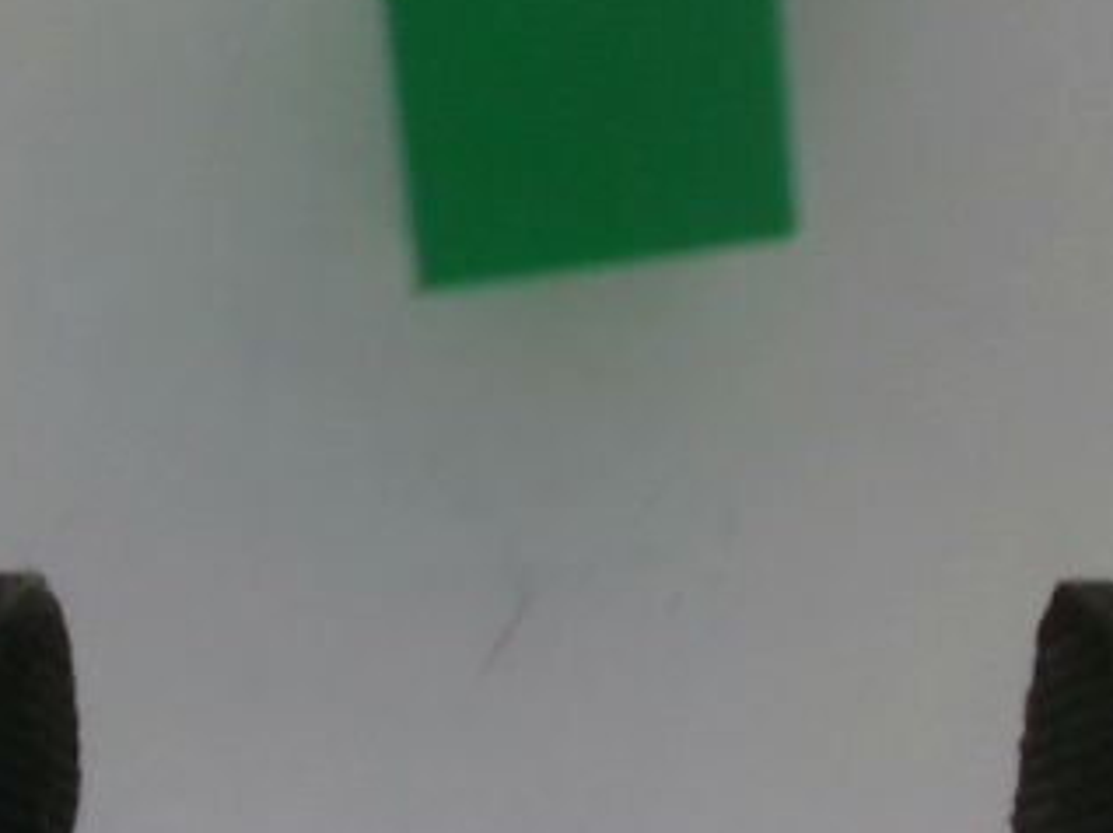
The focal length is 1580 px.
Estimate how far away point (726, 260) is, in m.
0.250
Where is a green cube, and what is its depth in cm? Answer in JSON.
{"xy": [579, 57], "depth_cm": 19.7}
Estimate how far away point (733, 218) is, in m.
0.213
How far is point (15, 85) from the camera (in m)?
0.243
